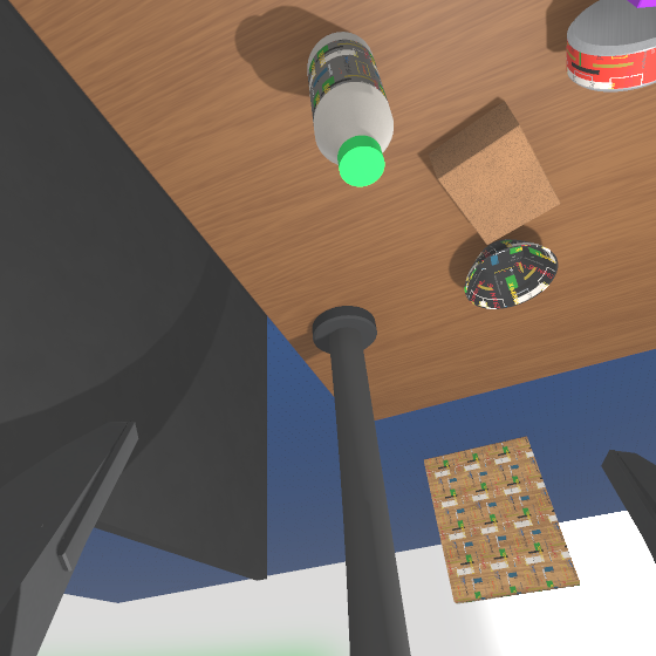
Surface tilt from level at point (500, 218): 0 deg
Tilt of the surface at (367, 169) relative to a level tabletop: 0 deg
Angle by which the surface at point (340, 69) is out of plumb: 0 deg
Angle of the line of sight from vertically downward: 52 deg
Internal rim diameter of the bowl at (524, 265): 103 mm
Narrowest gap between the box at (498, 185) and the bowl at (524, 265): 18 mm
